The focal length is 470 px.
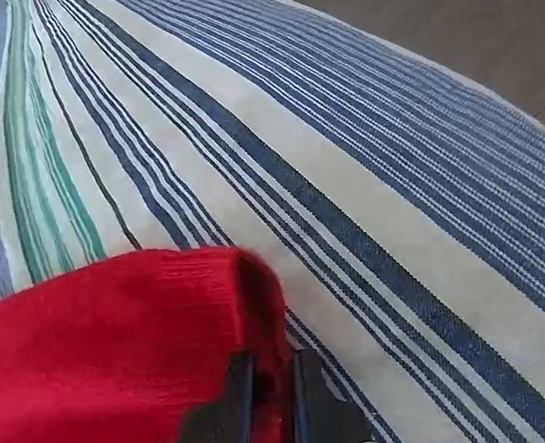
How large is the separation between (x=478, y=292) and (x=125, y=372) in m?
0.10

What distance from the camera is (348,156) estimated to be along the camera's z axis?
0.13 metres

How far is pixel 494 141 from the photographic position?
113 mm

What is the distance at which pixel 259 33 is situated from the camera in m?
0.18

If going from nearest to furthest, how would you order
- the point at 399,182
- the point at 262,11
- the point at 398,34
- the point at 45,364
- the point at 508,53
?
the point at 399,182
the point at 45,364
the point at 262,11
the point at 508,53
the point at 398,34

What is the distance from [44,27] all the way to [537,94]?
0.66m

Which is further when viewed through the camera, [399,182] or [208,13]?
[208,13]

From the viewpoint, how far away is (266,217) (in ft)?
0.44

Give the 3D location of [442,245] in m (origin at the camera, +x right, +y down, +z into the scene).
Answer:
(0.040, 0.005, 0.106)

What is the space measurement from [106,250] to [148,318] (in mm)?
47

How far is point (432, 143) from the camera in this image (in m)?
0.12

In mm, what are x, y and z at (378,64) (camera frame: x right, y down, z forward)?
(35, -52, 147)

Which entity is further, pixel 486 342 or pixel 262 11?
pixel 262 11

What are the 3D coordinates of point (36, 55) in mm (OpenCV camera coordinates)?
(-199, -143, 346)

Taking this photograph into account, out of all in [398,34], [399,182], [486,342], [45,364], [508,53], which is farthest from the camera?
[398,34]

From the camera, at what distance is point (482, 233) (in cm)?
10.3

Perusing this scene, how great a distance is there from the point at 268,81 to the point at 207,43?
5.5 centimetres

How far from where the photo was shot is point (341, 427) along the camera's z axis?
8.2 cm

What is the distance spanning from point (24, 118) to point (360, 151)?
25.4cm

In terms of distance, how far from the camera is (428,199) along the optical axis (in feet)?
0.37

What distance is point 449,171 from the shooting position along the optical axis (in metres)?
0.12

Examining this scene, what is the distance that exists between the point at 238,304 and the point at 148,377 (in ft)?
0.11
